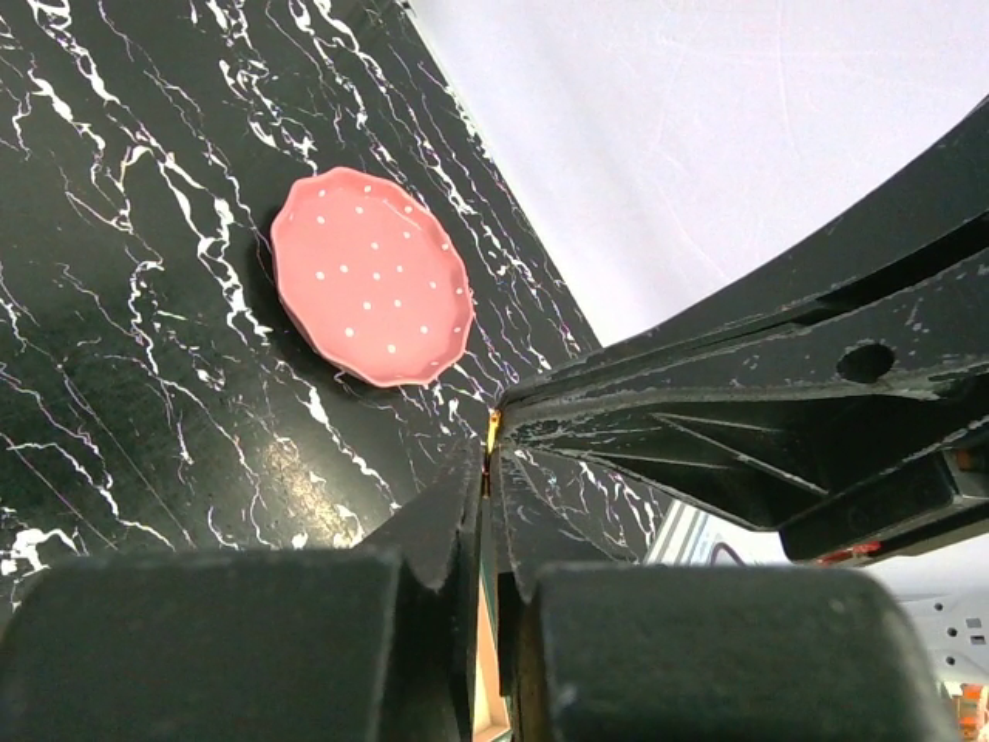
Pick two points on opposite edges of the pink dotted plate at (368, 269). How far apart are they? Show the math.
Actual span ~ 19.2 cm
Opposite edges: (295, 184), (443, 369)
Span in pixels = sqrt((443 - 295)**2 + (369 - 184)**2) = 237 px
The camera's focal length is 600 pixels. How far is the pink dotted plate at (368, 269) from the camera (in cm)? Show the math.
Depth = focal length * actual span / span in pixels = 600 * 19.2 / 237 = 48.6 cm
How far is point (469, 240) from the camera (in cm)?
63.9
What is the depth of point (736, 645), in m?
0.03
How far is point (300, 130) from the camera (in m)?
0.52
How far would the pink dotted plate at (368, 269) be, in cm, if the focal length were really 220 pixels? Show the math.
Depth = focal length * actual span / span in pixels = 220 * 19.2 / 237 = 17.8 cm
